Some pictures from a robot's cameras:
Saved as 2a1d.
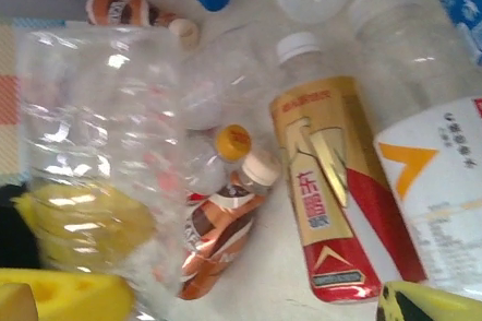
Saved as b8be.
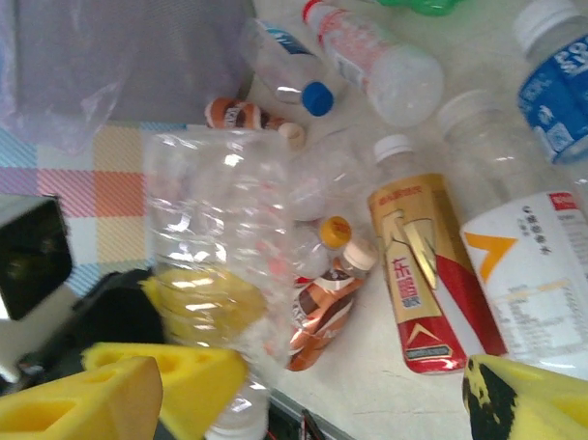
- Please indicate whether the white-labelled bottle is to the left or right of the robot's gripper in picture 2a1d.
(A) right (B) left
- A
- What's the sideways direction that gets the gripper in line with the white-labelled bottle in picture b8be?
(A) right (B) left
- A
